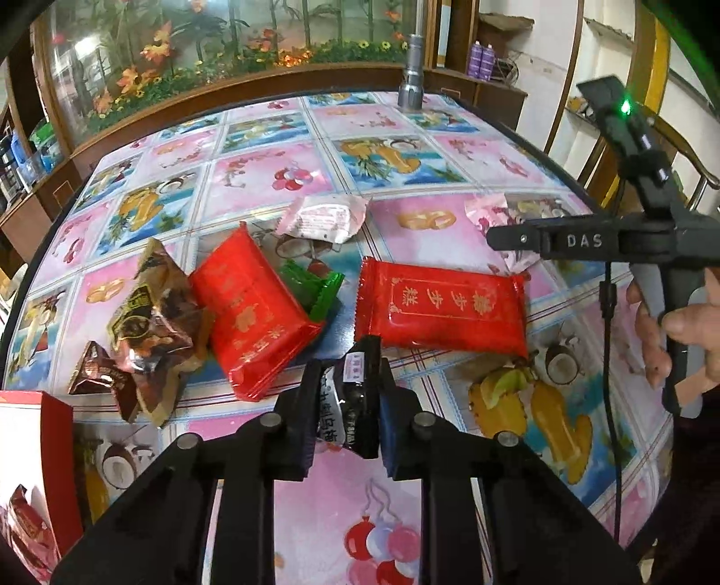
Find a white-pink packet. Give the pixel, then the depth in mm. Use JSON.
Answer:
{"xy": [326, 218], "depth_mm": 188}

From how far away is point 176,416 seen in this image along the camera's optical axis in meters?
0.125

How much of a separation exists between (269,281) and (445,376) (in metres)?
0.108

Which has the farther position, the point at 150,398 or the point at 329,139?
the point at 329,139

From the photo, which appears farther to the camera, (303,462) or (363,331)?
(363,331)

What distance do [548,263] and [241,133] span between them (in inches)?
16.76

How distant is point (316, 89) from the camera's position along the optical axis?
46.1cm

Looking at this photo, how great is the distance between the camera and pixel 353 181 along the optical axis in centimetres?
24.9

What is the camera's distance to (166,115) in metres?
0.793

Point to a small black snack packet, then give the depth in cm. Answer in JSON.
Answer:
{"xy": [356, 401], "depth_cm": 9.8}

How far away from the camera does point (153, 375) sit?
0.352 feet

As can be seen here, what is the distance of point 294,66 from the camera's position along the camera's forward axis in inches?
34.91

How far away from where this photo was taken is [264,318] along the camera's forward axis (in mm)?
130

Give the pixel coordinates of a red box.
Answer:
(41, 455)

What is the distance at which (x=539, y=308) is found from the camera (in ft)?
0.547

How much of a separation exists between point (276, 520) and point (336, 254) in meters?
0.169

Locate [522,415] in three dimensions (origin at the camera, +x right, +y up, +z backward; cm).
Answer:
(10.0, -6.9, -12.4)

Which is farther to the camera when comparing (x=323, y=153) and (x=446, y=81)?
(x=446, y=81)

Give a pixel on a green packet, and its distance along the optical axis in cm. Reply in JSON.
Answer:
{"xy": [315, 288], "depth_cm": 15.6}

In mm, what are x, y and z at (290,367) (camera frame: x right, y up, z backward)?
(-30, -39, -145)

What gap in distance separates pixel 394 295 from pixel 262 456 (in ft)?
0.376
